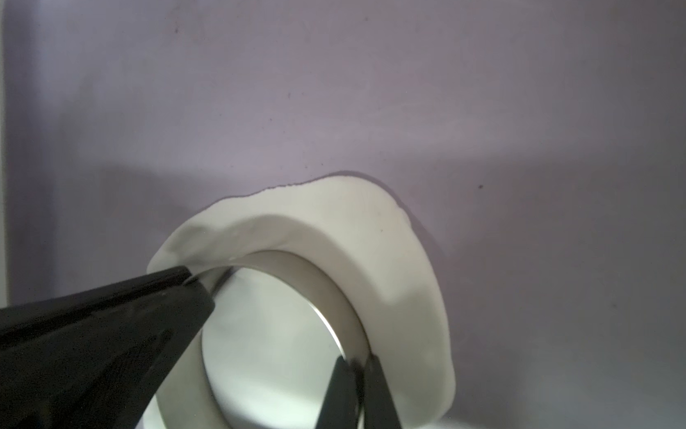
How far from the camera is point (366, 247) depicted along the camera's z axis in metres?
0.089

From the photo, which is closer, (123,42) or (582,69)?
(582,69)

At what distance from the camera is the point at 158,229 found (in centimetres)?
11.9

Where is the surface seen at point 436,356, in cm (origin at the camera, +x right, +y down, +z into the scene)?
(3.0, 4.2, 8.6)

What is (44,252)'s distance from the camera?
141 millimetres

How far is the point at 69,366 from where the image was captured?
0.244ft

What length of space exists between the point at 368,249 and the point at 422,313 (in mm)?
25

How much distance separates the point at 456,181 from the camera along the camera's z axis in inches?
3.30

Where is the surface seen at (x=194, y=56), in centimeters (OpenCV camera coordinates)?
(-5.7, -5.6, 10.8)

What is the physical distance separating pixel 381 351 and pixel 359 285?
22 mm

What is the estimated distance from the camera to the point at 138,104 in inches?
4.63

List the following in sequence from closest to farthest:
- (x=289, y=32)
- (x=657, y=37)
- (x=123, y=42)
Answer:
1. (x=657, y=37)
2. (x=289, y=32)
3. (x=123, y=42)

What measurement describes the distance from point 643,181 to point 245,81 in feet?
0.415

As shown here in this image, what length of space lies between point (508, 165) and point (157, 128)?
5.14 inches

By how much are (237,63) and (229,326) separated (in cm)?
9.2

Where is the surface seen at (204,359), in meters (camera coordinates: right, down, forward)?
(-0.055, 0.054, 0.114)

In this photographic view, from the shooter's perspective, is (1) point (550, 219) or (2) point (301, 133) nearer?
(1) point (550, 219)

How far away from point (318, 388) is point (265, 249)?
49 mm

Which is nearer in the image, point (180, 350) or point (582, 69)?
point (582, 69)

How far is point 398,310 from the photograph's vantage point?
0.288 feet

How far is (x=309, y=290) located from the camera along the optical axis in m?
0.087

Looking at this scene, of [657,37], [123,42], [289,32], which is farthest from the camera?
[123,42]

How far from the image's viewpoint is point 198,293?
10.0cm
